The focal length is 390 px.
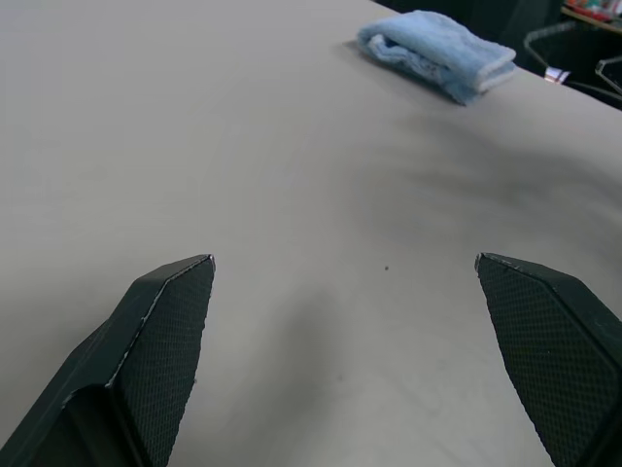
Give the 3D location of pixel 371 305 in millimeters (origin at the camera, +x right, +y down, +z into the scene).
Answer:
(25, 29, 158)

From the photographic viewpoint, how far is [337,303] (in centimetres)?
15.5

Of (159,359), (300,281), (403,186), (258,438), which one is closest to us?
(159,359)

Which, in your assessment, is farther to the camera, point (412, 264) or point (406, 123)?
point (406, 123)

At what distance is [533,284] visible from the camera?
0.076 m

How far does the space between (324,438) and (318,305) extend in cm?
4.9

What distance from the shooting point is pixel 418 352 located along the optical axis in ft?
0.482

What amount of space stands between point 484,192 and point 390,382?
0.522ft

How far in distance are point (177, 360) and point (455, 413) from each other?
104mm

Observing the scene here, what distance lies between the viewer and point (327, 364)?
137 mm

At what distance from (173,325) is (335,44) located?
1.234ft

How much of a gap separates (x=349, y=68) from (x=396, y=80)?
45mm

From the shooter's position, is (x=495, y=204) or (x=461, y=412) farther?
(x=495, y=204)

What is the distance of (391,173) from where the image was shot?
0.769ft

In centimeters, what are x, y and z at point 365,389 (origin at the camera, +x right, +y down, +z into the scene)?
(1.9, 5.4, 13.3)

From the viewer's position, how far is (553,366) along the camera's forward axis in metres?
0.070

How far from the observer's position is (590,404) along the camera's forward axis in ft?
0.201

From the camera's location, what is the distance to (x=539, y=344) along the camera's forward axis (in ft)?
0.246

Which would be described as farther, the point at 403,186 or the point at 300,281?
the point at 403,186

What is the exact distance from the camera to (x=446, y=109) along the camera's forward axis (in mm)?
332

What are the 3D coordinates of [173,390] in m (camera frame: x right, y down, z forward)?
(-0.027, 0.030, 0.074)

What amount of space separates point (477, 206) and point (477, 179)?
32mm

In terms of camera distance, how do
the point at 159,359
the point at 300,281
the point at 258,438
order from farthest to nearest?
the point at 300,281 > the point at 258,438 > the point at 159,359
